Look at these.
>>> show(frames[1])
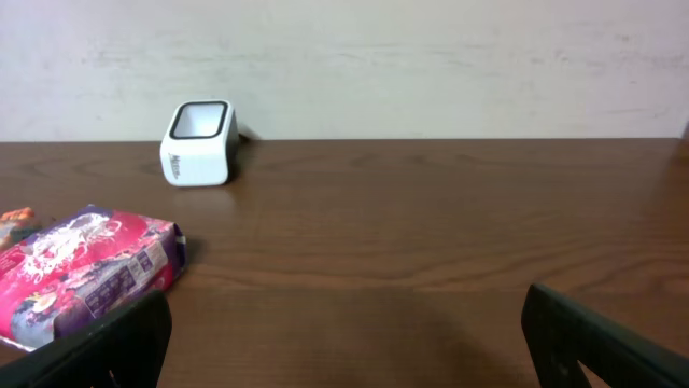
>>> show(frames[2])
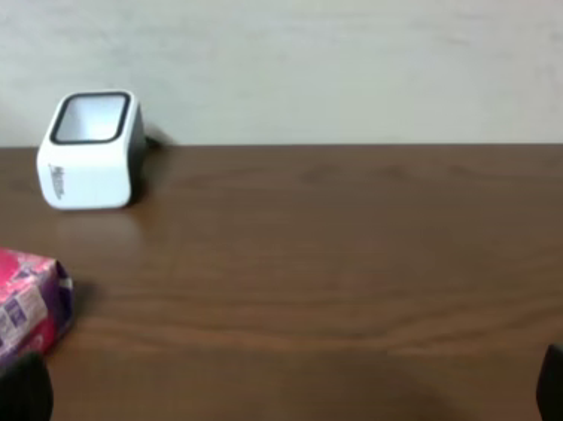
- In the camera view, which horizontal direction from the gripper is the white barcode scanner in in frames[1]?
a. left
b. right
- a
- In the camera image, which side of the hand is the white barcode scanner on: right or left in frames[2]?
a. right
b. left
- b
